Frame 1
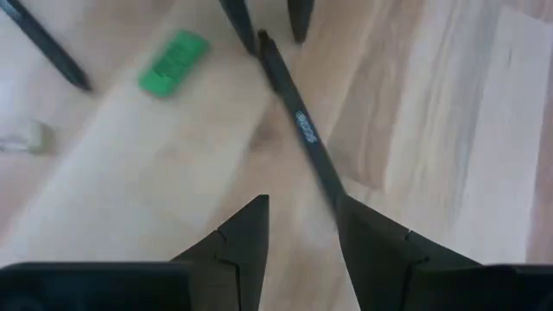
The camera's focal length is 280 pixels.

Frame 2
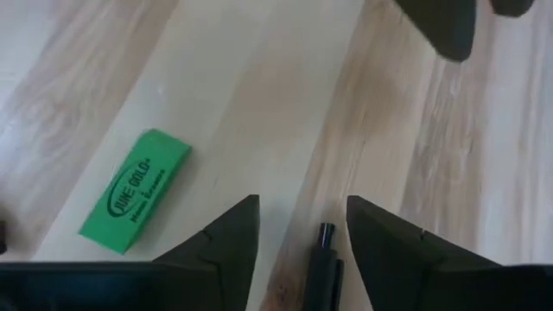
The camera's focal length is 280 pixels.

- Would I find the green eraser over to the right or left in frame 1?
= left
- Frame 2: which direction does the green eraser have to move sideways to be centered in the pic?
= right
